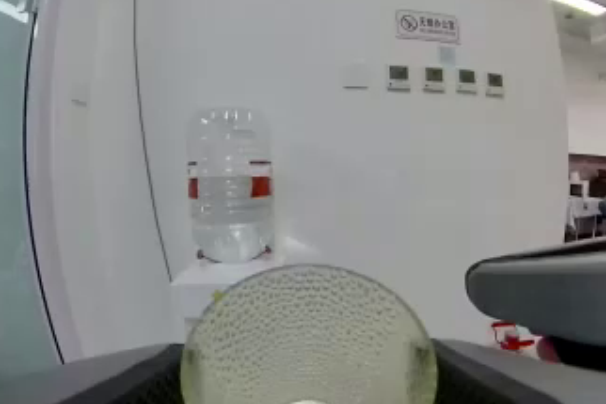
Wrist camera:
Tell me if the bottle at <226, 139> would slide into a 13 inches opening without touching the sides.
yes
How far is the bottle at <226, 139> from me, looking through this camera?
29.7 inches
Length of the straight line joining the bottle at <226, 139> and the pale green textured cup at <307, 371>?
28.6 inches
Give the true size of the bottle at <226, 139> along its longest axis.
17.5 inches
